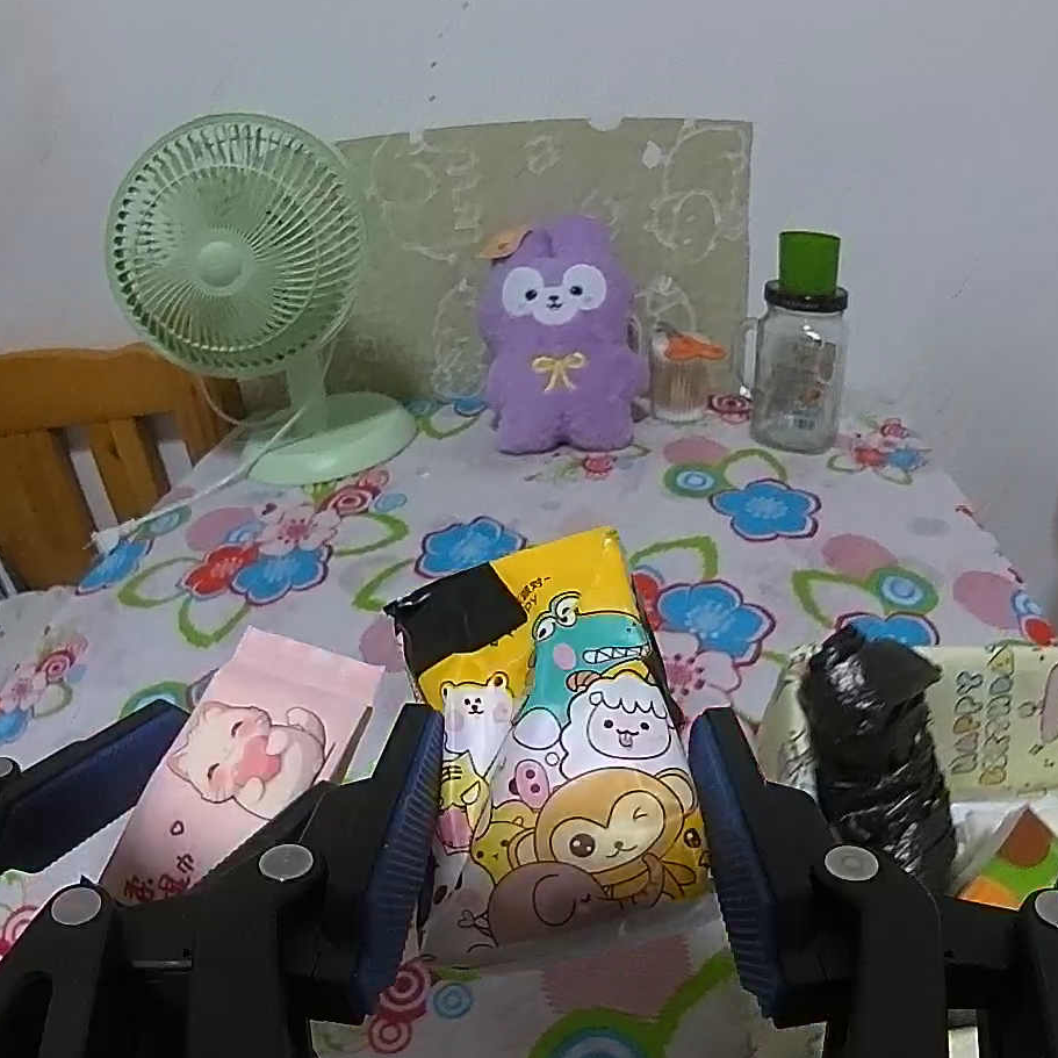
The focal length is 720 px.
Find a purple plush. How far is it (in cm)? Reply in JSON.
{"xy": [569, 371], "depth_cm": 58.5}
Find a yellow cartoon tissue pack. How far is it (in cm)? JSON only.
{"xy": [569, 822], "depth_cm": 10.2}
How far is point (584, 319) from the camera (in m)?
0.59
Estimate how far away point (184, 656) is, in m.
0.41
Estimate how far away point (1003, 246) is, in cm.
59.9
